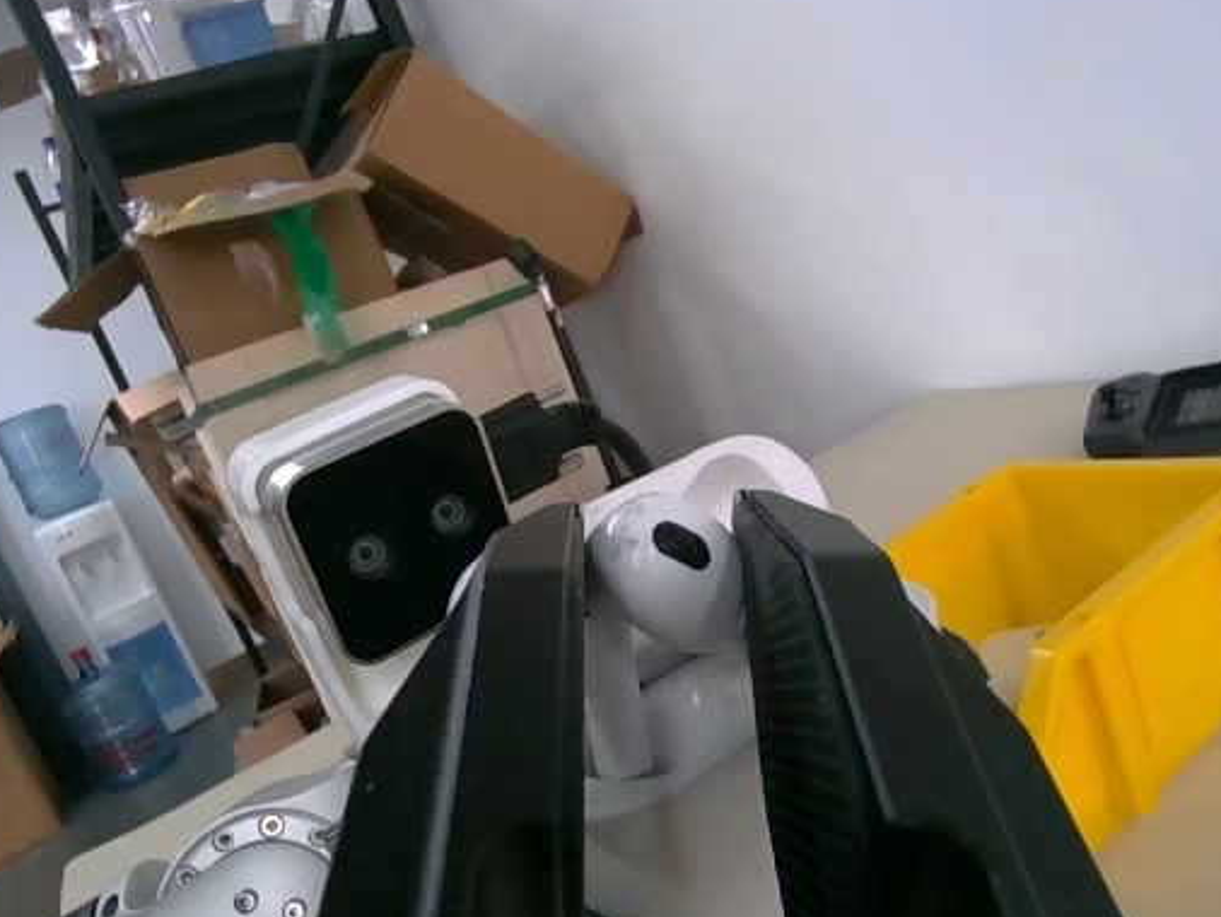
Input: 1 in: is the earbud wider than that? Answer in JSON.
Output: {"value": false}
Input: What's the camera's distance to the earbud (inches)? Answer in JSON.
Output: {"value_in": 3.6}
